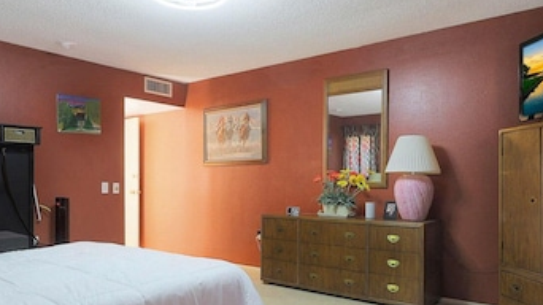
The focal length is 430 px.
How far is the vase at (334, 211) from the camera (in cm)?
423.0
